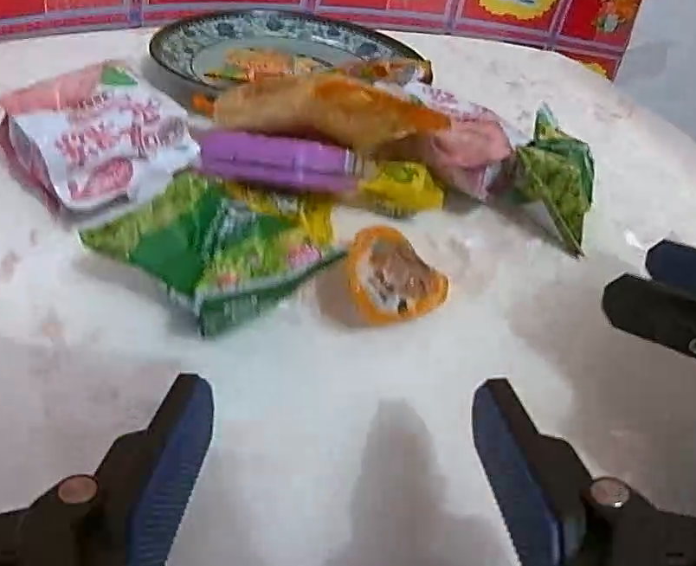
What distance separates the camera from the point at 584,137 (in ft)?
1.077

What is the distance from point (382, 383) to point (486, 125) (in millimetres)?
132

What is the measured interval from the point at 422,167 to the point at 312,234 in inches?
2.58

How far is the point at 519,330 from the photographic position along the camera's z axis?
7.25 inches

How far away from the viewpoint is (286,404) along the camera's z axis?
0.479ft

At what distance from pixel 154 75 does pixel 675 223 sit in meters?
0.323

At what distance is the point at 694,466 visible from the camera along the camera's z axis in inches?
5.85

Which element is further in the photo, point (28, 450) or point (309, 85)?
point (309, 85)

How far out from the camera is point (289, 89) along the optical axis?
0.175 metres

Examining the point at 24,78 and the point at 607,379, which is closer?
the point at 607,379

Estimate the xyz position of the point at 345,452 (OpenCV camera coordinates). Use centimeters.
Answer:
(-0.1, 4.6, 13.8)

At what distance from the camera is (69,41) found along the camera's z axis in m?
0.311

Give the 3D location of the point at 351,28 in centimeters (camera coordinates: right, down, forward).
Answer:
(0.3, -18.9, 36.2)

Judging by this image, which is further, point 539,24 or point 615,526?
point 539,24

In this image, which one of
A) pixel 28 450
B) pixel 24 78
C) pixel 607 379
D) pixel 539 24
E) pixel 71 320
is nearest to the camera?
pixel 28 450

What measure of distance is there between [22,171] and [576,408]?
0.239 m

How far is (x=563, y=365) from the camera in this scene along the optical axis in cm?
17.5

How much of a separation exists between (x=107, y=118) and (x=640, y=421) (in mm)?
229

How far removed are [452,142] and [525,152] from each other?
3.3 centimetres

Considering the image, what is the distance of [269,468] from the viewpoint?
131 mm

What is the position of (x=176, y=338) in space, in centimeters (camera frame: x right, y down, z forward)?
(-5.2, 1.7, 15.5)

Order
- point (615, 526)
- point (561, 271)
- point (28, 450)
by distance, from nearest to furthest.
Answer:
point (615, 526) → point (28, 450) → point (561, 271)

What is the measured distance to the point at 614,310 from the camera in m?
0.156
